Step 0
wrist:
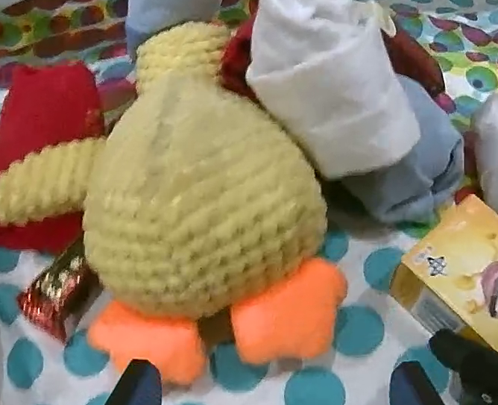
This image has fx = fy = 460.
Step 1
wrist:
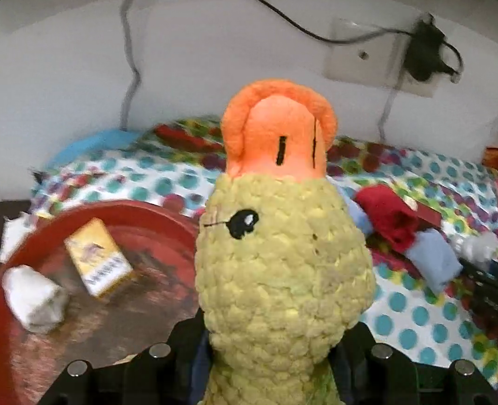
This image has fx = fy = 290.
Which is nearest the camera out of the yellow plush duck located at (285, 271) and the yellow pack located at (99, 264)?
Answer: The yellow plush duck.
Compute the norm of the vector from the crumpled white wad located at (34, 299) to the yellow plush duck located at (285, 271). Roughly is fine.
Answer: 0.29 m.
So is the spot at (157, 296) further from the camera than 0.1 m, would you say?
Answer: Yes.
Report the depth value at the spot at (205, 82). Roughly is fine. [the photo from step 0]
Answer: 0.20 m.
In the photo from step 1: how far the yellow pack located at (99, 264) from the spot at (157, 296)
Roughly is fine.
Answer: 0.07 m.
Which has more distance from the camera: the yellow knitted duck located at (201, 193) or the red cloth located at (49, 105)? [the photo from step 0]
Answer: The red cloth.
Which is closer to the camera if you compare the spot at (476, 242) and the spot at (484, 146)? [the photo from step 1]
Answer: The spot at (476, 242).
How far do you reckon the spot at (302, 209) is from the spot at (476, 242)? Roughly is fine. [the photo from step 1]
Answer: 0.33 m.
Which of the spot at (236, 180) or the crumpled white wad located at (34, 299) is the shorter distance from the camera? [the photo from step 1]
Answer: The spot at (236, 180).
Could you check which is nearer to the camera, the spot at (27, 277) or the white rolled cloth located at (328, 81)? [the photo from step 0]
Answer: The white rolled cloth located at (328, 81).
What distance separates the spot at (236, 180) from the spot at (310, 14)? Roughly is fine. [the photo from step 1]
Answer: 0.29 m.
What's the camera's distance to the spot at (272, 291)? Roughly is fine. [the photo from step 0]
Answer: 0.16 m.
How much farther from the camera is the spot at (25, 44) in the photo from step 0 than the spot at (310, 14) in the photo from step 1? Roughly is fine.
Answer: 0.06 m.
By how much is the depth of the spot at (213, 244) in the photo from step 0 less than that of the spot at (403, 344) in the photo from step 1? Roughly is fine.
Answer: 0.10 m.
